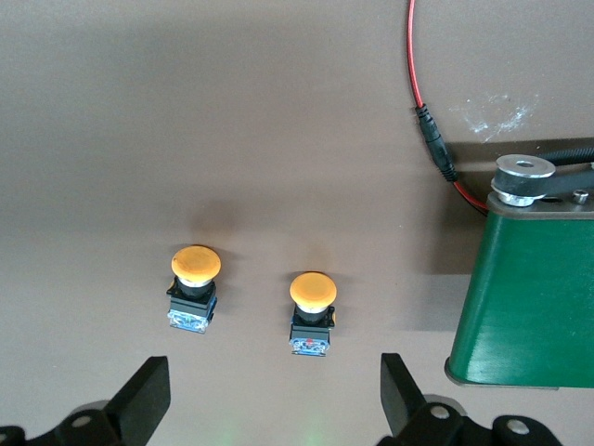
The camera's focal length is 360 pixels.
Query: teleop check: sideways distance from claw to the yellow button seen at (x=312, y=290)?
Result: That's 0.8 inches to the right.
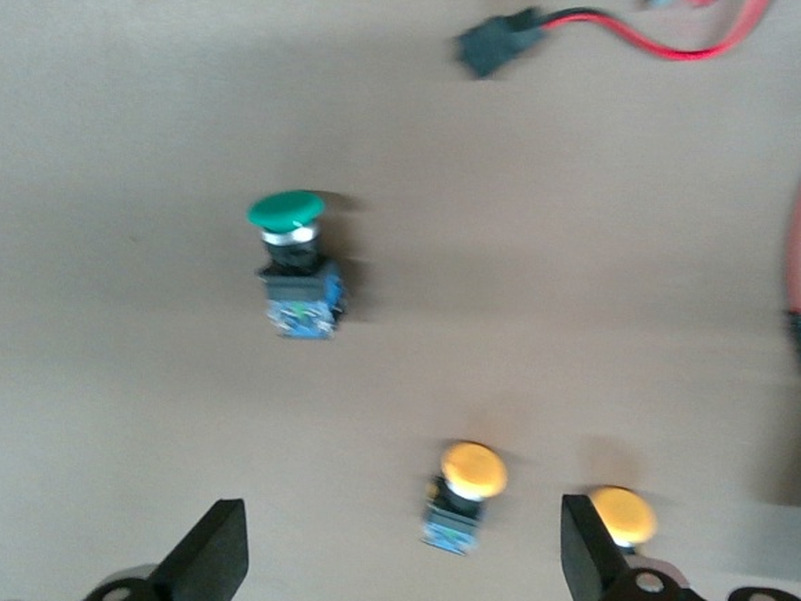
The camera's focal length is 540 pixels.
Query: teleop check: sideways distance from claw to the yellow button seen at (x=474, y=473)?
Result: That's 1.2 inches to the right.
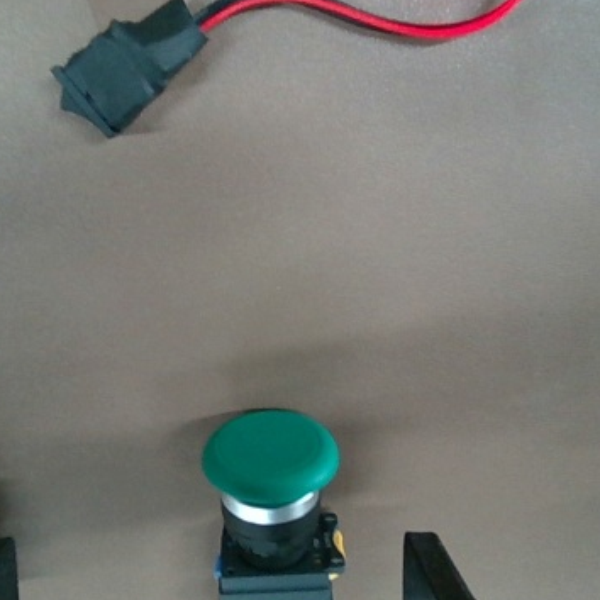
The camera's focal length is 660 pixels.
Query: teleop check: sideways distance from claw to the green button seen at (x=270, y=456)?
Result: That's 0.6 inches to the right.
